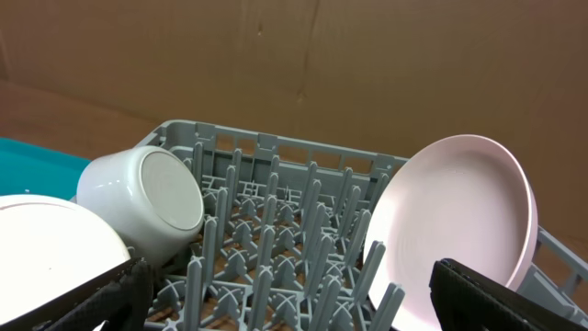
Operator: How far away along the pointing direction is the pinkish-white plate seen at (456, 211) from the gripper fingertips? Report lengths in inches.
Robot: ~6.7 in
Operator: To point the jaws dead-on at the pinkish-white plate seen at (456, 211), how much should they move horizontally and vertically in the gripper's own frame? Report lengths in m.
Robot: right 0.157 m / down 0.088 m
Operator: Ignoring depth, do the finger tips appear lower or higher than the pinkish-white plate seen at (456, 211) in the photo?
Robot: lower
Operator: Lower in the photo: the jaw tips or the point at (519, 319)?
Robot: the point at (519, 319)
